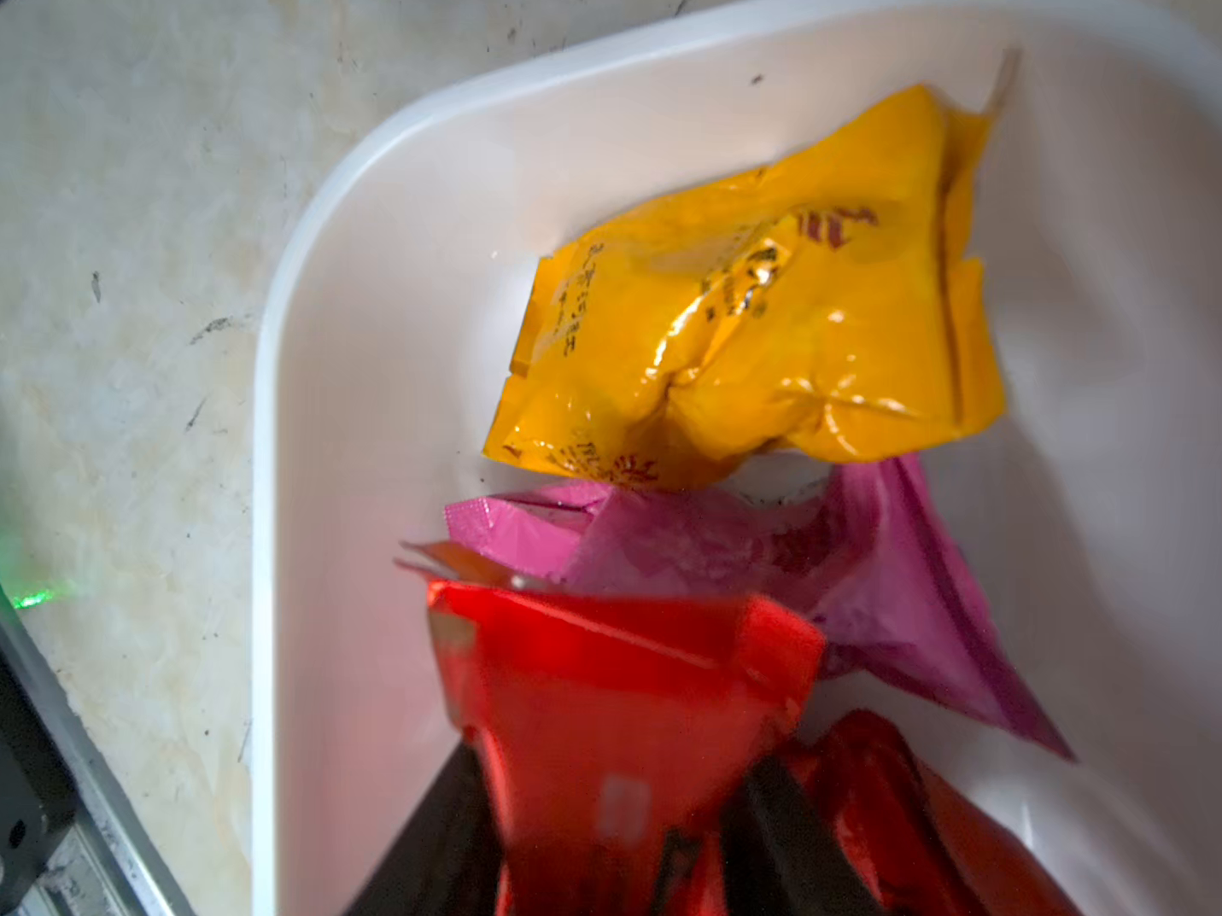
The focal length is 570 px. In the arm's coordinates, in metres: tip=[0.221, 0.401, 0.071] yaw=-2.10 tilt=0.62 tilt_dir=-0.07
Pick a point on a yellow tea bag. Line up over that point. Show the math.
Yellow tea bag: pixel (765, 312)
Going straight down, the gripper lands at: (581, 754)
Offset right in the image ≈ 0.030 m
Offset up in the image ≈ 0.067 m
Image right, in the arm's axes = (cos(yaw), sin(yaw)) = (cos(-2.10), sin(-2.10)) = (-0.505, -0.863)
Image up, in the arm's axes = (-sin(yaw), cos(yaw)) = (0.863, -0.505)
Move = offset right * image right + offset up * image up = 0.030 * (-0.505, -0.863) + 0.067 * (0.863, -0.505) = (0.043, -0.060) m
Target = tip + move = (0.221, 0.401) + (0.043, -0.060) = (0.264, 0.341) m
Length of the move = sqrt(0.043^2 + (-0.060)^2) = 0.074 m
Already lined up (within 0.02 m)? 0.074 >= 0.02, so no
